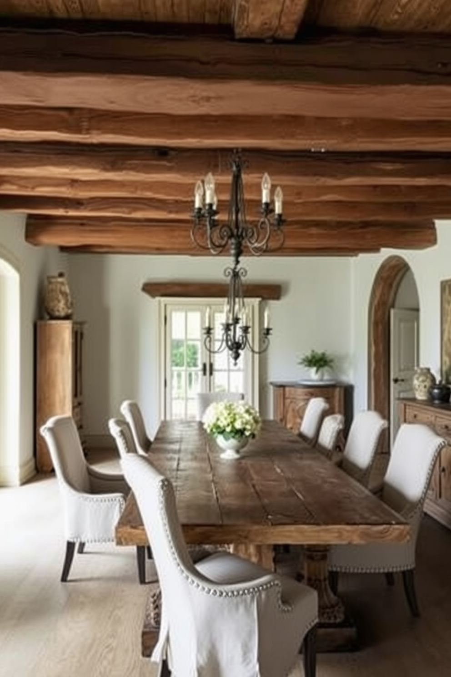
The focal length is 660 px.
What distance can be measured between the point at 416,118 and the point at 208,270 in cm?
546

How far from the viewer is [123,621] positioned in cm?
323

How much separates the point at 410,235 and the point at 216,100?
3.86m

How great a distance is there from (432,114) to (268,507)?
1.95 meters

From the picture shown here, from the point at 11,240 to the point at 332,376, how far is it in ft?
14.8

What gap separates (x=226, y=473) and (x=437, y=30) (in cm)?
222

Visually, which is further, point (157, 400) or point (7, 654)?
point (157, 400)

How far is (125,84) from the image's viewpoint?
266 centimetres

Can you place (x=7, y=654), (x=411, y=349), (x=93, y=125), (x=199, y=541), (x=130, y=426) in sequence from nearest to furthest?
(x=199, y=541) < (x=7, y=654) < (x=93, y=125) < (x=130, y=426) < (x=411, y=349)

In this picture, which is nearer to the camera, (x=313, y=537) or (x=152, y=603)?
(x=313, y=537)

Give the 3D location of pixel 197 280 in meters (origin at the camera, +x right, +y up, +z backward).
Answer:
(-0.37, 0.74, -8.44)

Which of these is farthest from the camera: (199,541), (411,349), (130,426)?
(411,349)

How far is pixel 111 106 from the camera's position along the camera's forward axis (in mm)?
2916

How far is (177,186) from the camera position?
16.0 ft

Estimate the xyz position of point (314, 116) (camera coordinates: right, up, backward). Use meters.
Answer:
(0.46, 1.14, -3.38)

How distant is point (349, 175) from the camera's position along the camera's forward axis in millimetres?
4324

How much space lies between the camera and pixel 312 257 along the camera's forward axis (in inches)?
336

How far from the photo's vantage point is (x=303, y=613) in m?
2.42

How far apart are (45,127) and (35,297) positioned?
3644 millimetres

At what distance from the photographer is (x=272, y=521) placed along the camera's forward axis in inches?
97.7

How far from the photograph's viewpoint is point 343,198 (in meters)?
5.02

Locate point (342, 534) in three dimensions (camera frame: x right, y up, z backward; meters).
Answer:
(0.44, -0.73, -2.45)
